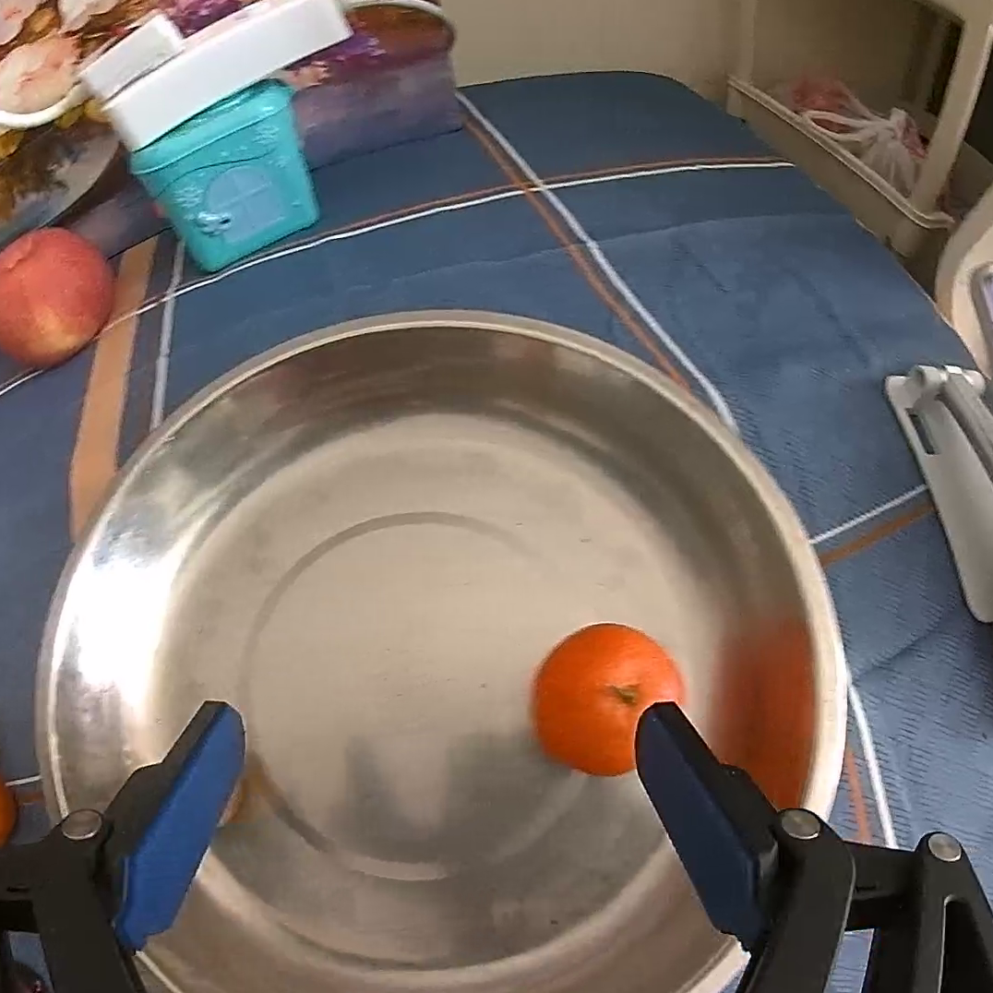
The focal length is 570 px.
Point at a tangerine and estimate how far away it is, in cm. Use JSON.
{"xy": [604, 674], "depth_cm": 12.4}
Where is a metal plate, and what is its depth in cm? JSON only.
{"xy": [353, 544], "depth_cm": 17.9}
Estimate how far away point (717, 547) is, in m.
0.147
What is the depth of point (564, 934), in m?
0.127
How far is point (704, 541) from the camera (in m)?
0.150
